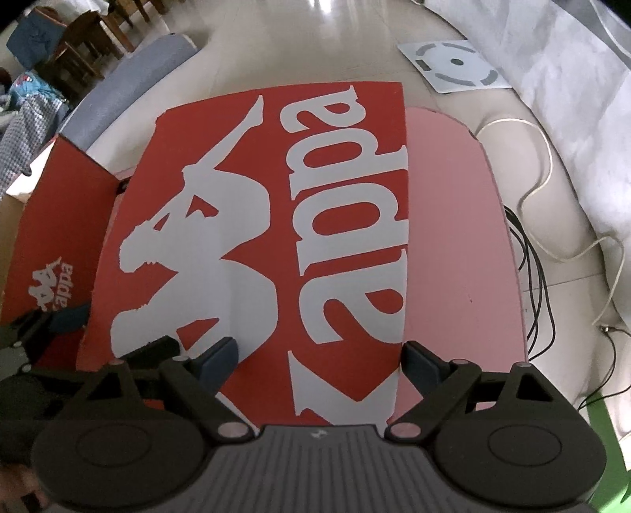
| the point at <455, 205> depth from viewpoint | 7.7 inches. |
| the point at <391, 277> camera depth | 5.1 inches. |
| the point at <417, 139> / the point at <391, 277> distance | 6.1 inches. |
